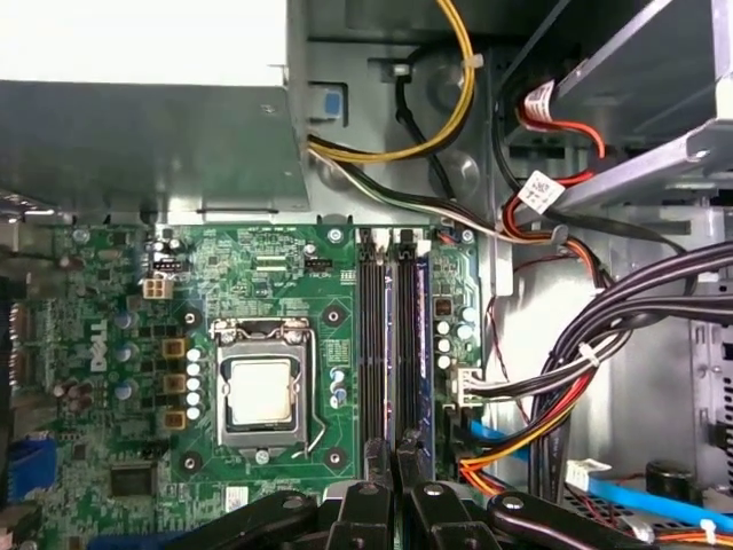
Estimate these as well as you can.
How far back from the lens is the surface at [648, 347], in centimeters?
27.9
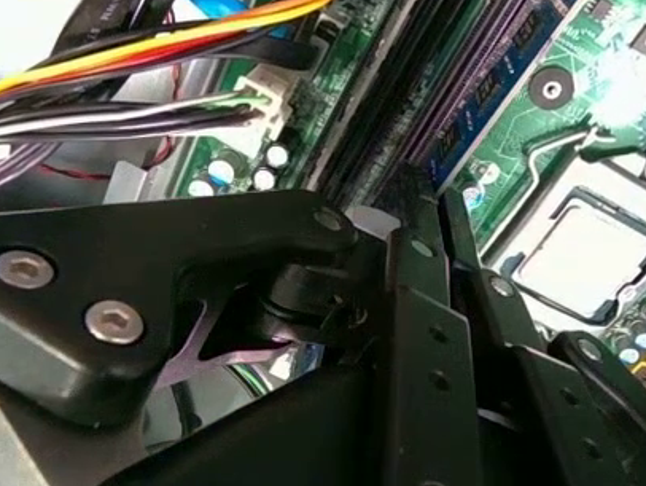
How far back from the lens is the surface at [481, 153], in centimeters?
17.9
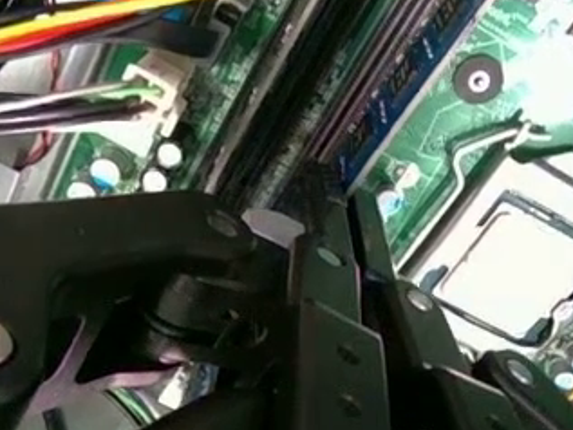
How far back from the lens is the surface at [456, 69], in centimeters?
17.5
